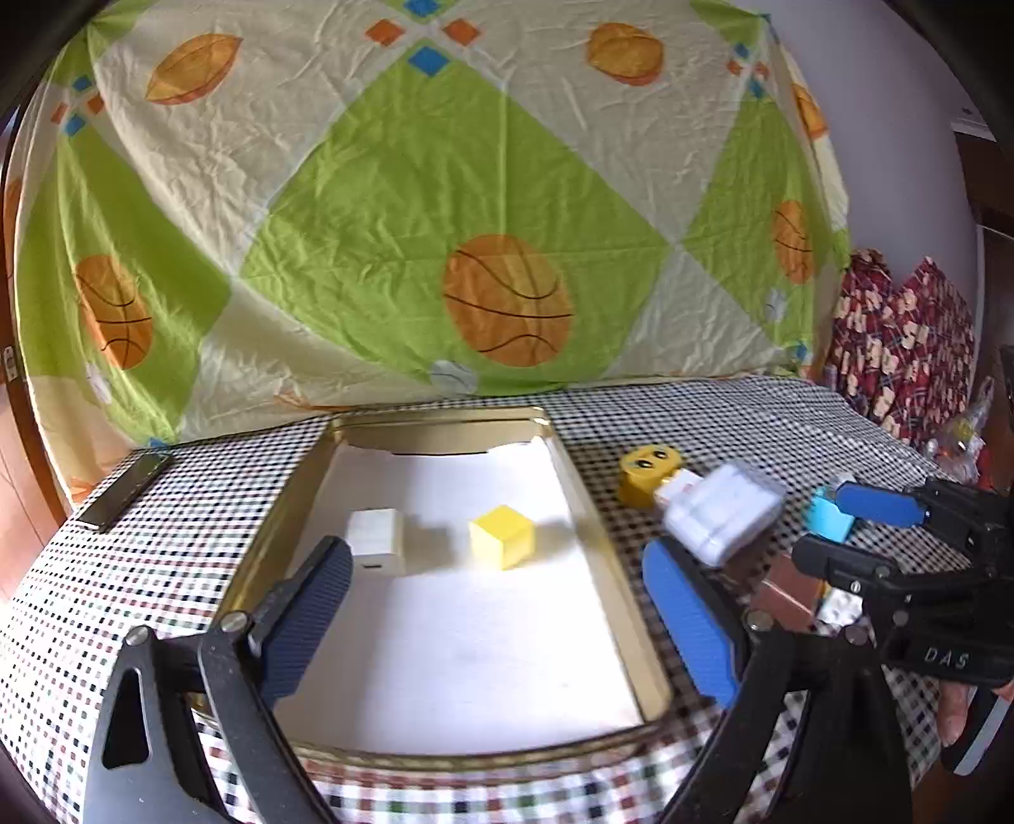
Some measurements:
Someone wants to drag the shallow gold metal tray near column 579, row 508 to the small white rectangular block near column 378, row 539. Do they drag it right or left in the picture?
(a) left (b) right
=> a
Tell me the move, in the camera's own directions (left/right, up/down, forward/back), that brings the yellow cube near column 502, row 533 to where the shallow gold metal tray near column 579, row 508 is.
(a) 4.8 cm left, 1.3 cm up, 0.9 cm forward (b) 4.8 cm right, 1.3 cm up, 0.9 cm forward
=> b
Is the yellow cube near column 502, row 533 less than 10 cm wide from edge to edge?
(a) No (b) Yes
=> b
